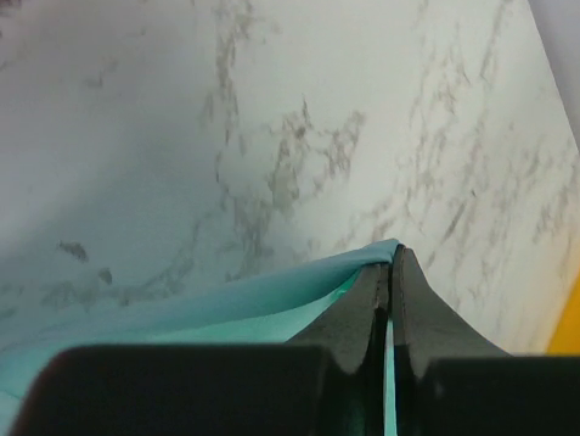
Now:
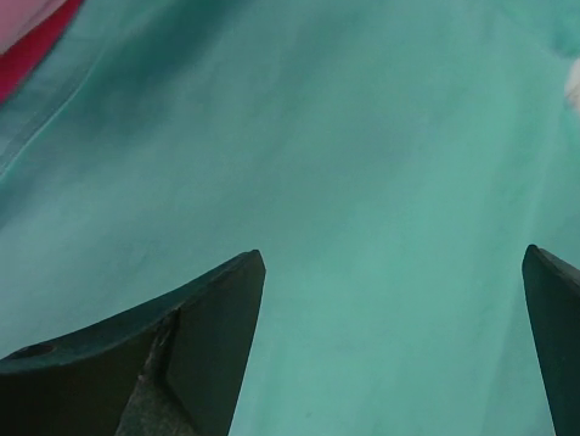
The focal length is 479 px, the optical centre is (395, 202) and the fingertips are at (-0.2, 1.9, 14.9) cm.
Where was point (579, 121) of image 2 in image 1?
[449, 158]
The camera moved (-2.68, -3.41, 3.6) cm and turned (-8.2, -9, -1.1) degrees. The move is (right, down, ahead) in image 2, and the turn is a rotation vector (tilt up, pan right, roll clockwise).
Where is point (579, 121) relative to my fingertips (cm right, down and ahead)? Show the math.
Same point in image 1: (449, 158)
Lens distortion: small
With the camera's turn undone = (449, 158) rotated by (8.2, 9, 1.1) degrees = (531, 87)
Parallax in x = 531 - 579 = -48 px
Pixels from centre = 531 - 395 = 136 px
Depth = (focal length * move right - pixels from centre * move ahead) / parallax = (479 * (-2.68) - 136 * 3.6) / (-48) = (-1283.72 - 489.6) / (-48) = -1773.32 / (-48) = 36.9 cm
Right of the camera = (x - centre x) * depth / focal length = (579 - 395) * 36.9 / 479 = 14.2 cm
Down from the camera = (y - centre y) * depth / focal length = (121 - 202) * 36.9 / 479 = -6.2 cm
From the fingertips = (right, down, depth) - fingertips = (14.2, -6.2, 36.9) - (-0.2, 1.9, 14.9) = (14.4, -8.1, 22.0) cm
Would the fingertips close on that exact spot? no
